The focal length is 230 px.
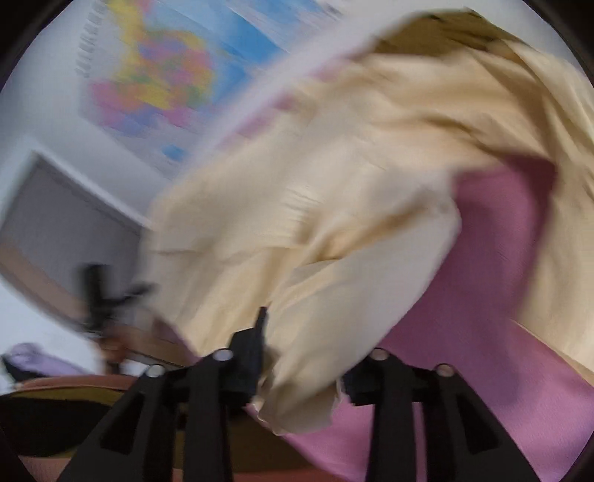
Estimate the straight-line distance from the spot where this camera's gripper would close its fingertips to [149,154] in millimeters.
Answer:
918

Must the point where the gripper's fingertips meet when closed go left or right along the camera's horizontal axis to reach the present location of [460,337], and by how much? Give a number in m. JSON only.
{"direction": "right", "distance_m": 0.099}

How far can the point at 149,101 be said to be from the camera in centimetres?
45.8

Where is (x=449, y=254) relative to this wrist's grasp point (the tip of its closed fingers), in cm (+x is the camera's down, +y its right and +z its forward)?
(-3.6, 10.2, 0.2)

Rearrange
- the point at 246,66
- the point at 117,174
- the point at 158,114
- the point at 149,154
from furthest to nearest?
the point at 117,174 > the point at 149,154 > the point at 158,114 > the point at 246,66

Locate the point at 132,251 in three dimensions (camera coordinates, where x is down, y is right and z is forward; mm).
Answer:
(-21, -1135, 1263)

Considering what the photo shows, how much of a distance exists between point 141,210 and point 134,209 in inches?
2.78

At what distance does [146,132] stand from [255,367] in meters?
0.865

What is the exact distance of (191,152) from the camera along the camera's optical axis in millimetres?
669

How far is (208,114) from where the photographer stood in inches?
20.26

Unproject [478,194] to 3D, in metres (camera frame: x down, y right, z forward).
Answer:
(-0.044, 0.132, 0.124)

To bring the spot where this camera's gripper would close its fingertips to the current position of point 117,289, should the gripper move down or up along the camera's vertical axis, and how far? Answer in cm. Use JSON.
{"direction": "down", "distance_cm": 19.4}

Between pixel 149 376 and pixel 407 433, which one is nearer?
pixel 407 433

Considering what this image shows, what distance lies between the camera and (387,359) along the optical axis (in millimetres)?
74

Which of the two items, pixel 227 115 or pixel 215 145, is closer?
pixel 227 115

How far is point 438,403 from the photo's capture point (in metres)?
0.052

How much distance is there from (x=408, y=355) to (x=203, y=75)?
25.54 inches

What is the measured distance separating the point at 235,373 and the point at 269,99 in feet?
1.860

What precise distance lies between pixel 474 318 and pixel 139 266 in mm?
1689

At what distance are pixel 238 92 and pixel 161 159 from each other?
474mm

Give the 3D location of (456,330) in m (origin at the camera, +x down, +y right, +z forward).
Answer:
(0.047, 0.098, 0.111)

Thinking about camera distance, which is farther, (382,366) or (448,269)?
(448,269)

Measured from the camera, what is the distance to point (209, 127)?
0.561m

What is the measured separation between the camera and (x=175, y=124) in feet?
1.806

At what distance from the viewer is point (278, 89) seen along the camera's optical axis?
0.424 m

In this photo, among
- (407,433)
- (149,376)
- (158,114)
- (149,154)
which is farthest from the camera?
(149,154)

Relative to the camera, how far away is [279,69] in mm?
372
